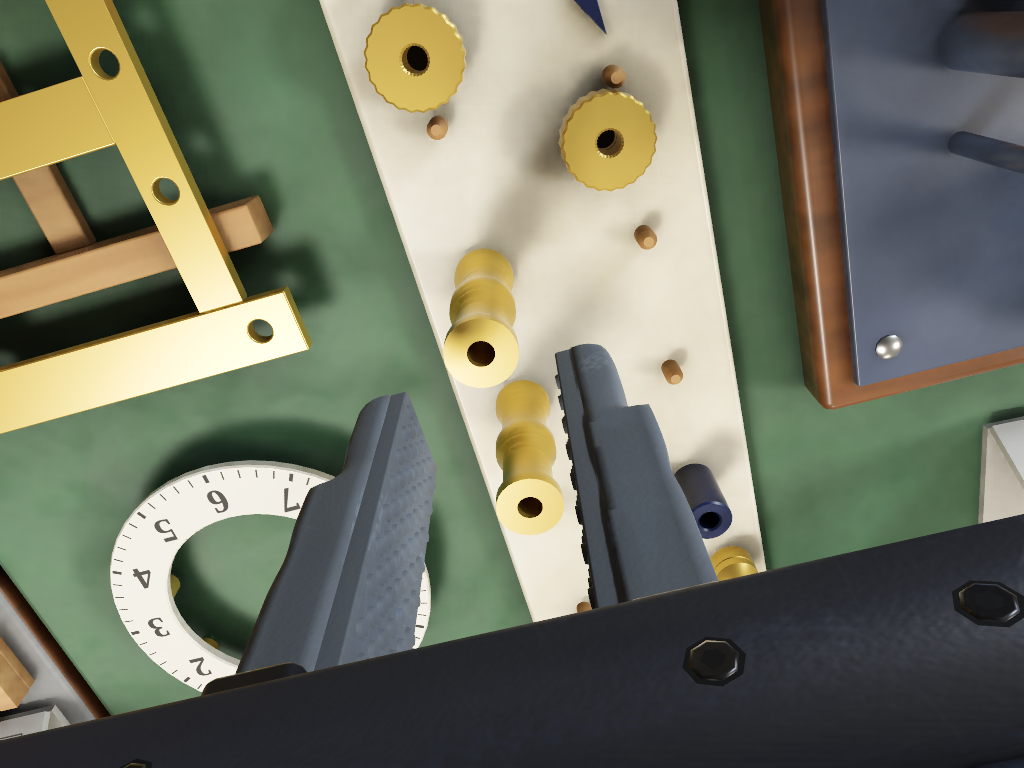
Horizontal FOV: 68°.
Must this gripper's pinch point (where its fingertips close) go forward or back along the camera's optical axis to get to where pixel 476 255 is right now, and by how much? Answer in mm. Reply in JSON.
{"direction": "forward", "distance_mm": 68}

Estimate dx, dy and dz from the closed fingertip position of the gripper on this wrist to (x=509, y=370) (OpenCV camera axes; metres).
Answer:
(0.003, -0.009, 0.025)

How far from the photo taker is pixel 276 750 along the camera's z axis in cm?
6.3

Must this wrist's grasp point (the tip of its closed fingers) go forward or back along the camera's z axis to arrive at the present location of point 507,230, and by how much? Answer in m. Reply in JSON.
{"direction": "forward", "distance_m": 0.070}

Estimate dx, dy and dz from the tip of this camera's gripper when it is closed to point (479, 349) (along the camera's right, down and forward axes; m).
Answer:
(-0.004, -0.015, 0.034)

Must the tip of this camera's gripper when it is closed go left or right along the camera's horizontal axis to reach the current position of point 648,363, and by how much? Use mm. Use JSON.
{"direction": "right", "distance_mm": 48}

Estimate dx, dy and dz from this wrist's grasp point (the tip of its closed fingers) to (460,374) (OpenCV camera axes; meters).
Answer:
(-0.009, -0.008, 0.026)

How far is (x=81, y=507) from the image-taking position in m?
0.28

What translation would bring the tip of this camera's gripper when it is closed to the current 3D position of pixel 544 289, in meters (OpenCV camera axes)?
(0.014, -0.035, 0.079)

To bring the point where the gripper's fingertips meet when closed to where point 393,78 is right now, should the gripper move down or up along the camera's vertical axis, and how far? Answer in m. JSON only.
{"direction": "up", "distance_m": 0.084}

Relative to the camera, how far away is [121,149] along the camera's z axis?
20.5 centimetres

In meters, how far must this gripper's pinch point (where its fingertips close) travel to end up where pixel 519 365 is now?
0.09

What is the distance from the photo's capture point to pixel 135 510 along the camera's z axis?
25.9cm

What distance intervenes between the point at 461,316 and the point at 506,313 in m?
0.01

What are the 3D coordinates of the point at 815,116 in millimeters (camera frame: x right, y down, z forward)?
(82, -72, 204)

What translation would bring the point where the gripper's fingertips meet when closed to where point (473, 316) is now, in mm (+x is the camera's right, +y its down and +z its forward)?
(-5, -22, 21)

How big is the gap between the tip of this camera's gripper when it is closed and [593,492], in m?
0.05

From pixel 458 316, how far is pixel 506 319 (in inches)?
0.48

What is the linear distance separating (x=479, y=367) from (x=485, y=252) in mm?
56

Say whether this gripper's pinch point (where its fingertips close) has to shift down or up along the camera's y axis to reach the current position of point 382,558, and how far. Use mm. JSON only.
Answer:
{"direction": "down", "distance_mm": 20}
